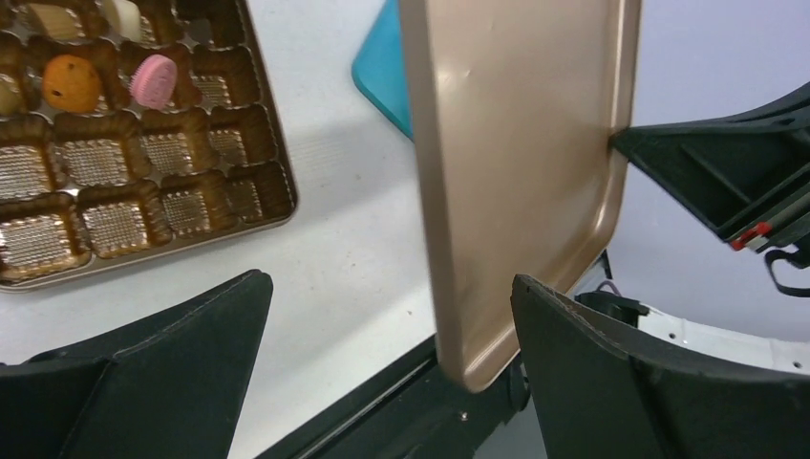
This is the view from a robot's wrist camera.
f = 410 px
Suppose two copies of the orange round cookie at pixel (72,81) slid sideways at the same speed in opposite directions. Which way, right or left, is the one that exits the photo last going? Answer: right
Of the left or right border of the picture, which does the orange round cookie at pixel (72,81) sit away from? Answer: right
